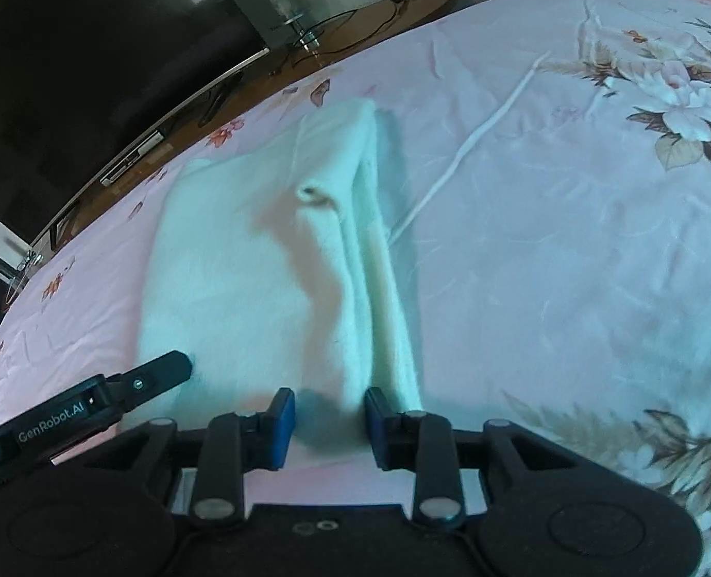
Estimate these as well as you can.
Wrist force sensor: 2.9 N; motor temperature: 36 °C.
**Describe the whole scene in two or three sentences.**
A folded pale mint-green cloth item lies on a pale pink, floral-patterned cover, with a black gripper at the bottom of the view. Beyond the covered surface, a large dark screen and some cables can be seen on a brown surface.

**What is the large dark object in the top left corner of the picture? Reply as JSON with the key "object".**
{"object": "a large dark flat screen, like a TV"}

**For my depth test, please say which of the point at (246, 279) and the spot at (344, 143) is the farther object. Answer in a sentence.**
It would be the spot at (344, 143).

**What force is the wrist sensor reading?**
2.9 N

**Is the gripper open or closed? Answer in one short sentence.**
The gripper is open.

